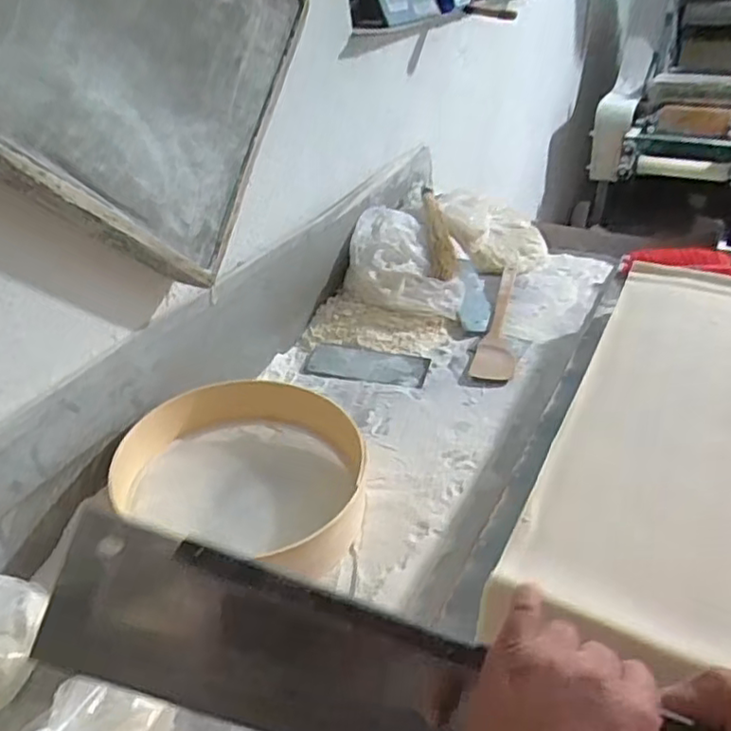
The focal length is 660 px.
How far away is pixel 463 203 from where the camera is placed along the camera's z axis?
1409 millimetres

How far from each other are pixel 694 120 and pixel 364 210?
1.78m

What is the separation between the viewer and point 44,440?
2.477ft

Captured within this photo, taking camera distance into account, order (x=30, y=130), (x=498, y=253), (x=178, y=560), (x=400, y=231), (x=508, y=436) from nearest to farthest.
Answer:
1. (x=178, y=560)
2. (x=30, y=130)
3. (x=508, y=436)
4. (x=400, y=231)
5. (x=498, y=253)

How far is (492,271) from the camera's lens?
1.41 metres

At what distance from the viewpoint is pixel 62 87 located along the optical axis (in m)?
0.61

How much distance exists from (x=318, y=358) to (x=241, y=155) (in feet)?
1.34

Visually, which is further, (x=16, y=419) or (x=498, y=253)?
(x=498, y=253)

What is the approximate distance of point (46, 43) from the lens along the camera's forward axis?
0.58m

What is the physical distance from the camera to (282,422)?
0.95m

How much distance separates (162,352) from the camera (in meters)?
0.88

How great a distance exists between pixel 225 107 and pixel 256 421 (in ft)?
1.38

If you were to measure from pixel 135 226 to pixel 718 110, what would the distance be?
245.0 centimetres

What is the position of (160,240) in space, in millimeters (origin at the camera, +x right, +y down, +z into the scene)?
(-231, -140, 747)

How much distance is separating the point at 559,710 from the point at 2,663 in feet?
1.78

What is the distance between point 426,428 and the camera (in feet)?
3.21

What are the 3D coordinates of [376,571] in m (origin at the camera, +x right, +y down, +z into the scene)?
(0.012, 0.235, 0.755)

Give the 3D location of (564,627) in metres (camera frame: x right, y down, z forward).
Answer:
(0.102, 0.134, 0.339)

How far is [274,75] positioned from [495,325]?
0.59 meters

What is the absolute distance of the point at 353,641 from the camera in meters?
0.33

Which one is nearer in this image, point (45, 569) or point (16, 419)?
point (16, 419)

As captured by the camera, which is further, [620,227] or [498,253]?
[620,227]

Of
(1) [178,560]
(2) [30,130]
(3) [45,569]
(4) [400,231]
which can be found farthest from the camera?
(4) [400,231]
